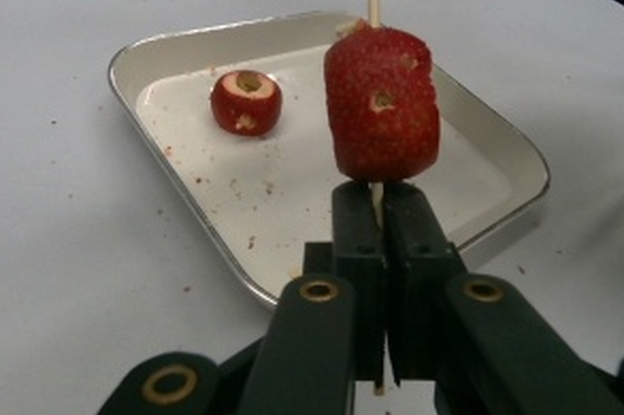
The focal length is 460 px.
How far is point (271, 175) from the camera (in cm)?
18.2
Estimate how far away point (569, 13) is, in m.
0.392
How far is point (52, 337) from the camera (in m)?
0.127
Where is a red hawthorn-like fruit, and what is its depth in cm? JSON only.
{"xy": [378, 67], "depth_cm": 7.7}
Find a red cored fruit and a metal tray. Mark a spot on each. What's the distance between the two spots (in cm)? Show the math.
Red cored fruit: pixel (245, 96), depth ≈ 18.4 cm
Metal tray: pixel (254, 184), depth ≈ 17.8 cm
Gap across the image ≈ 3.5 cm
Depth gap = 18.4 − 17.8 = 0.6 cm
Distance = √(gap across the image² + depth gap²) = √(3.5² + 0.6²) = 3.6 cm
